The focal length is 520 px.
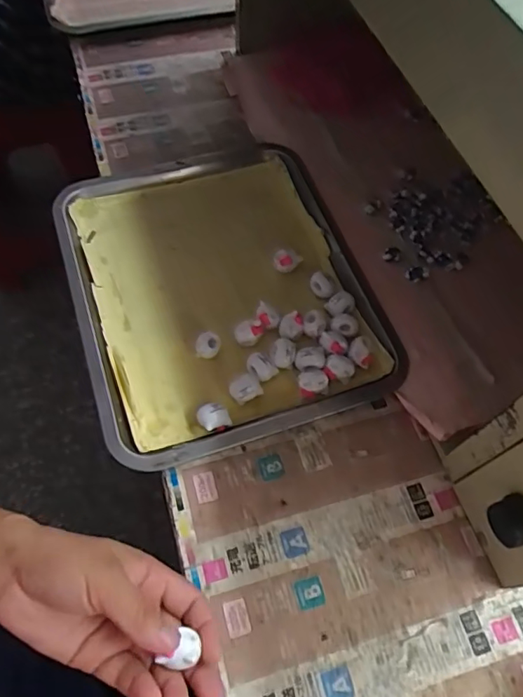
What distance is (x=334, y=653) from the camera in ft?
1.194

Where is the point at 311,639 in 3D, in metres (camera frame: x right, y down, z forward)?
(0.035, 0.204, 0.367)

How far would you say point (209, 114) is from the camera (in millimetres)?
656

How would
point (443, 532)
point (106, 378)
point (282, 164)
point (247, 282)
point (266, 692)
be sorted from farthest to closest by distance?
point (282, 164)
point (247, 282)
point (106, 378)
point (443, 532)
point (266, 692)

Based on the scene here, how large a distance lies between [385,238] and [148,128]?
0.323m

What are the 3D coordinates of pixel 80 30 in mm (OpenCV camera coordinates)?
(-249, -439, 722)

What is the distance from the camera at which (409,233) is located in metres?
0.524

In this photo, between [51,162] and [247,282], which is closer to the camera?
[247,282]

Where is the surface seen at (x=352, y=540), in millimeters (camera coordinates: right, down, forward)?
(69, 146, 398)

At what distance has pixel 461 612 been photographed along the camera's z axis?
1.241ft

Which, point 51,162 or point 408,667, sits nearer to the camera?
point 408,667

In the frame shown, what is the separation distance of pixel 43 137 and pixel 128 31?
0.455m

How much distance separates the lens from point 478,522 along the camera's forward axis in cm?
39.9

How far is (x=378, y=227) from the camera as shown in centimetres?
53.1

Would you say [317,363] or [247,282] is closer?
[317,363]

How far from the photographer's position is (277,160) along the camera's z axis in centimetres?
58.0

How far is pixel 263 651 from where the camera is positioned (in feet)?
1.188

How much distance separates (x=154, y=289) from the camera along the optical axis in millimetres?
506

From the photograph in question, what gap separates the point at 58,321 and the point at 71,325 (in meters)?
0.036

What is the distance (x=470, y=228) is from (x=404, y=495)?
0.288m

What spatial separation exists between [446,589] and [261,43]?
68.9cm

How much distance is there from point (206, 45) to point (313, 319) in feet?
1.647

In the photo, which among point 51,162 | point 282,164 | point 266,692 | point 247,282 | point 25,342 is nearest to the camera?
point 266,692
